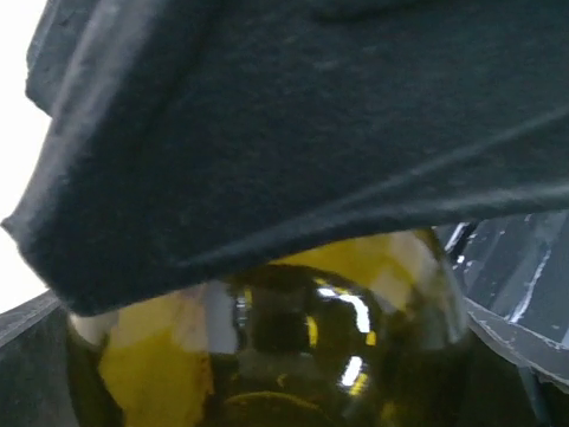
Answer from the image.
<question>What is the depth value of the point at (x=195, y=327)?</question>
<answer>Roughly 80 mm.</answer>
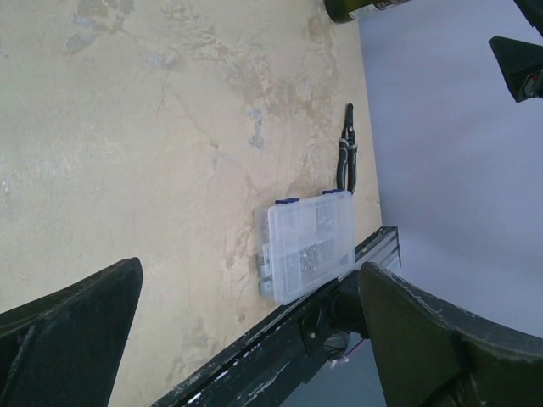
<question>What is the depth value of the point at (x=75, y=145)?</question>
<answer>Roughly 330 mm.</answer>
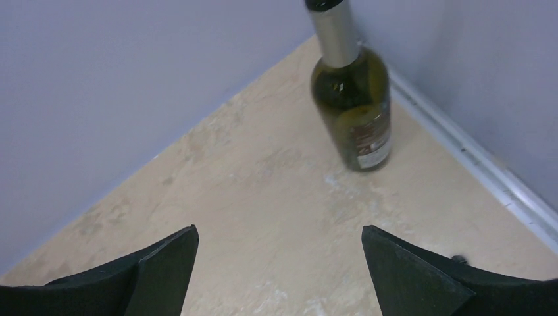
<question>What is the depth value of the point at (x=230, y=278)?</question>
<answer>Roughly 433 mm.</answer>
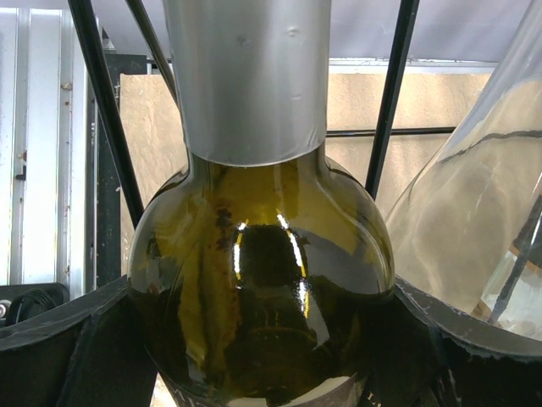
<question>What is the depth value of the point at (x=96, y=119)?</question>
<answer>Roughly 276 mm.</answer>
